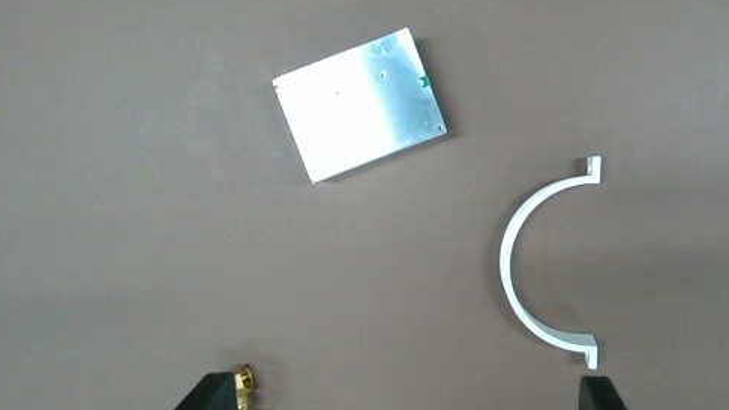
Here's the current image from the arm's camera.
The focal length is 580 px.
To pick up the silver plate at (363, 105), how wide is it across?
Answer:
130 mm
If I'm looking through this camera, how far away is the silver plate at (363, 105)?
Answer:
Depth: 515 mm.
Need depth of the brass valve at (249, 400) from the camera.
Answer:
About 566 mm from the camera.
